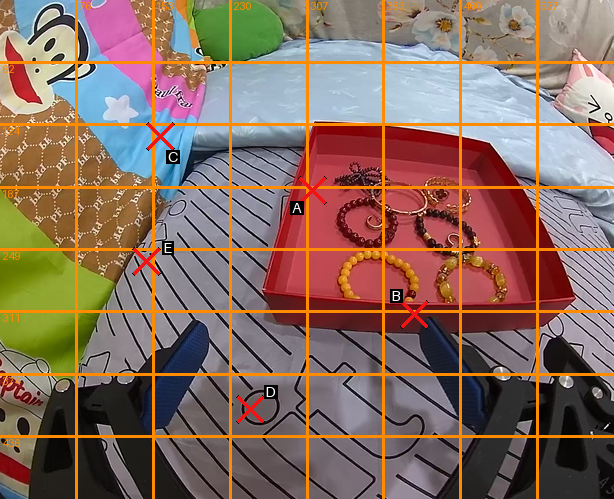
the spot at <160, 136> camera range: 325 millimeters
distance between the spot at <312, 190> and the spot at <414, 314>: 181 millimeters
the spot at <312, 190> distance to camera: 284 millimeters
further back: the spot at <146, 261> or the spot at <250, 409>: the spot at <146, 261>
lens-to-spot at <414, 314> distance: 149 millimeters
